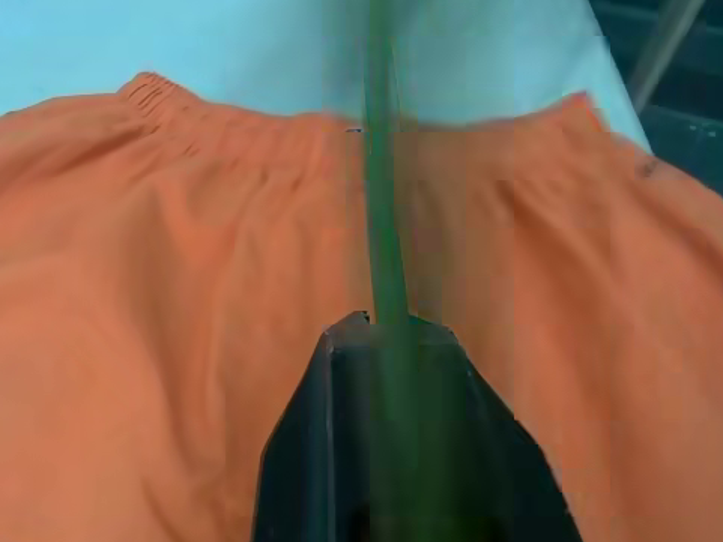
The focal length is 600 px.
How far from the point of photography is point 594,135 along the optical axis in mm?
274

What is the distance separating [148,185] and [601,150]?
19.4cm

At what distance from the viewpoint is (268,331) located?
20.3 centimetres

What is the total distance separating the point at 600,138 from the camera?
0.272 meters

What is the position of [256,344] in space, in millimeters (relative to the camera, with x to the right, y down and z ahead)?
(-36, 25, 200)

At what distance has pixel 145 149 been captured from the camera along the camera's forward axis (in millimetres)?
256

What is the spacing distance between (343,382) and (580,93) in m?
0.256

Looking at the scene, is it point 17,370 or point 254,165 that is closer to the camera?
point 17,370

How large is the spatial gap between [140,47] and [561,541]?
337mm

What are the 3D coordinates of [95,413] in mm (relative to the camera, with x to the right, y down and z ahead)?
(-82, 44, 175)

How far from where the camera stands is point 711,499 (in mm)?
180

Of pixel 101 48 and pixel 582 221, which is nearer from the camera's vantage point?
pixel 582 221

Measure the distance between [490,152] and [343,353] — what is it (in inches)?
8.17

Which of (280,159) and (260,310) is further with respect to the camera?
(280,159)

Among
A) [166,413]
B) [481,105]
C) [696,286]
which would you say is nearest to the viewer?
[166,413]

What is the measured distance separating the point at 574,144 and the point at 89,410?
8.88 inches

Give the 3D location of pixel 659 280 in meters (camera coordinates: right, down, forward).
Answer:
(0.109, 0.004, 0.225)

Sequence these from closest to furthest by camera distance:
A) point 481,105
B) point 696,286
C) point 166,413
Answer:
point 166,413
point 696,286
point 481,105

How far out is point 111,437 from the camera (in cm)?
17.2

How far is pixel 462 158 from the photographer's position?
0.868 feet

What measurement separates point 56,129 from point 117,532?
173mm

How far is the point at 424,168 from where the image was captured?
10.04 inches

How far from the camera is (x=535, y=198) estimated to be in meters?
0.250
